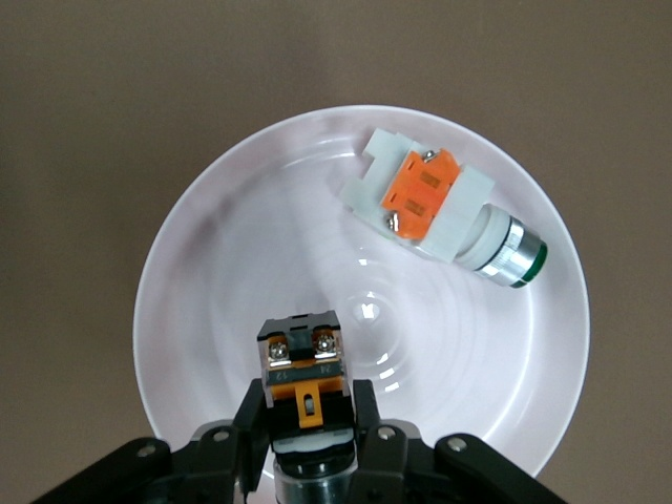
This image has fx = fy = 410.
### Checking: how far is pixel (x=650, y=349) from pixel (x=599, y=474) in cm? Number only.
6.4

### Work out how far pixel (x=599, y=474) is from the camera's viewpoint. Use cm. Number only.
19.2

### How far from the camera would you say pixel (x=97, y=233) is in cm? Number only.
17.0

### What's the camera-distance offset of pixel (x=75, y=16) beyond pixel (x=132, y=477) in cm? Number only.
6.6

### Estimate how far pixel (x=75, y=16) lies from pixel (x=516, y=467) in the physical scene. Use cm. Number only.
22.3

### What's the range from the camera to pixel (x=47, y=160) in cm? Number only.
16.7

